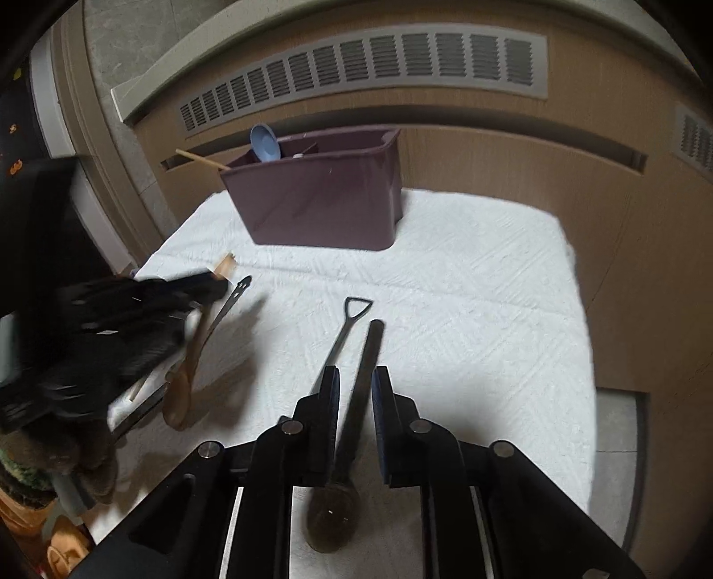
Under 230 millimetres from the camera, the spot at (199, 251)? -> No.
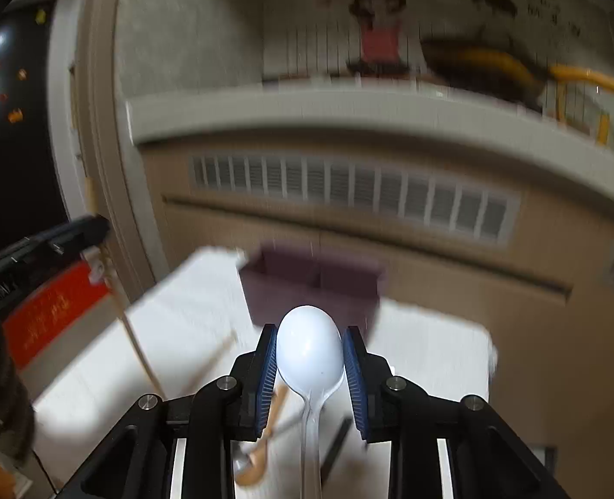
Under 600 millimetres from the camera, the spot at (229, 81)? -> No.
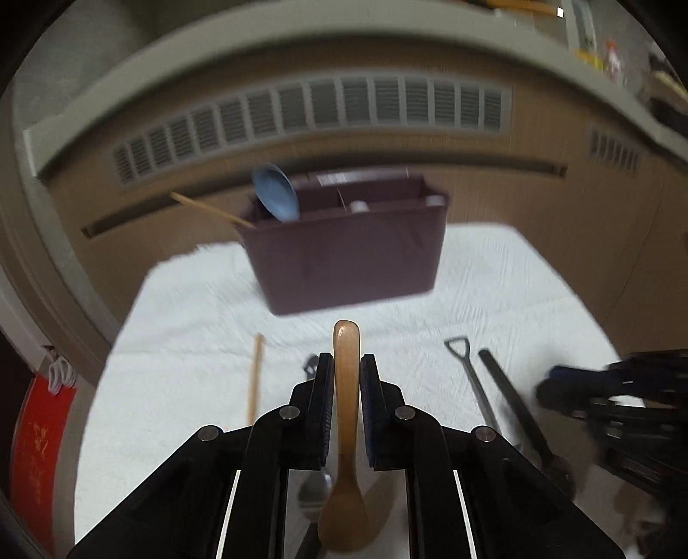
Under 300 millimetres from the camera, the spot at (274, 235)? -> Yes.
